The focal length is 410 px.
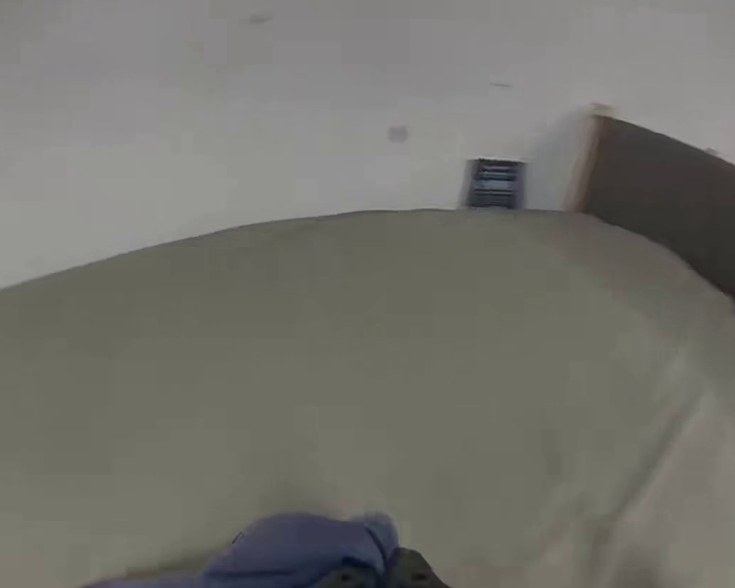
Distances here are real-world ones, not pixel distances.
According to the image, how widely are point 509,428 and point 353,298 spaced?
0.30 metres

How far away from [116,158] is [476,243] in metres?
0.78

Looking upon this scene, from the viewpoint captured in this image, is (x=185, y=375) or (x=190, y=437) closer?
(x=190, y=437)

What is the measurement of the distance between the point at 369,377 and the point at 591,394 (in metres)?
0.27

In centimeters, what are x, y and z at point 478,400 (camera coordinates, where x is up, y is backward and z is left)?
(-11.2, -41.2, -11.9)

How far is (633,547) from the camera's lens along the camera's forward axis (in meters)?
0.25

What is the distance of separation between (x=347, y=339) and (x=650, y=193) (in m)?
0.82

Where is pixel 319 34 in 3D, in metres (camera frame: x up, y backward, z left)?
(0.587, -0.802, 0.110)

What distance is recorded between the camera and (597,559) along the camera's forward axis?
24.8 cm

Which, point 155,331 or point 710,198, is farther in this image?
point 710,198

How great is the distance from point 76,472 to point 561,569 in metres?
0.46

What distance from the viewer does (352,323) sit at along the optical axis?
53.7 centimetres

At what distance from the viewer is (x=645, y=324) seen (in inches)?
21.56

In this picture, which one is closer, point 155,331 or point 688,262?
point 155,331

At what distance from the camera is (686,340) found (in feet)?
1.68

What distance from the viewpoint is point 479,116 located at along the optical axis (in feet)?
3.37

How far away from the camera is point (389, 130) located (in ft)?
3.17

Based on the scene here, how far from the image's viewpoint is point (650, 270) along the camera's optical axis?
709mm

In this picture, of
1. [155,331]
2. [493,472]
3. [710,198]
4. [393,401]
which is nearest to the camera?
[493,472]

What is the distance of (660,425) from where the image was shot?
376 millimetres

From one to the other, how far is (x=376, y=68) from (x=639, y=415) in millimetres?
883

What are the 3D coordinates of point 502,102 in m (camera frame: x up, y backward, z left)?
(0.549, -1.027, -0.359)

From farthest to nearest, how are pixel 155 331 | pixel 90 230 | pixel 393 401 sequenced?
pixel 90 230 → pixel 155 331 → pixel 393 401
